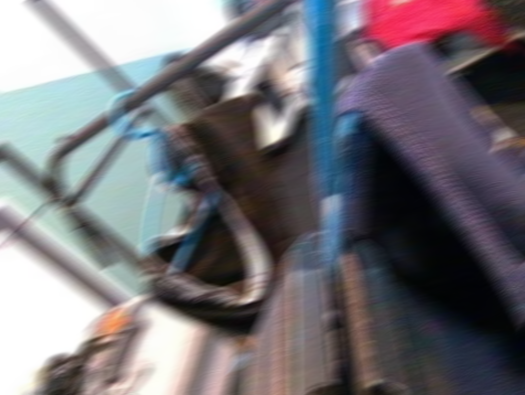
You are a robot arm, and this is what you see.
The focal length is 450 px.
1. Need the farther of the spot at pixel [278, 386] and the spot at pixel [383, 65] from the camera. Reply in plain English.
Of the spot at pixel [278, 386] and the spot at pixel [383, 65], the more remote from the camera is the spot at pixel [383, 65].
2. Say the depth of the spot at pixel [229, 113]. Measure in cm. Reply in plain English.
Measured from the camera, the spot at pixel [229, 113] is 65.0 cm away.
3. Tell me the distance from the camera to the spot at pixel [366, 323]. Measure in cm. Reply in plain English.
Seen from the camera, the spot at pixel [366, 323] lies at a depth of 7.4 cm.
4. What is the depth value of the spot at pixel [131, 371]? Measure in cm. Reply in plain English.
Measured from the camera, the spot at pixel [131, 371] is 125.0 cm away.
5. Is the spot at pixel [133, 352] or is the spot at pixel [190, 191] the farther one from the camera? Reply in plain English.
In this photo, of the spot at pixel [133, 352] and the spot at pixel [190, 191], the more distant one is the spot at pixel [133, 352].
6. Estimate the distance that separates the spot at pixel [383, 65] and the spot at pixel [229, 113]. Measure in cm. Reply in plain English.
The vector from the spot at pixel [383, 65] to the spot at pixel [229, 113] has a length of 54.4 cm.
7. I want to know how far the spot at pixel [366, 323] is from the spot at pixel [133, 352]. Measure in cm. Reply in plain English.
The distance from the spot at pixel [366, 323] to the spot at pixel [133, 352] is 137.7 cm.
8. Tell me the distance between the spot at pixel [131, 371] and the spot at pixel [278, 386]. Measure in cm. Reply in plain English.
The vector from the spot at pixel [131, 371] to the spot at pixel [278, 386] has a length of 131.1 cm.
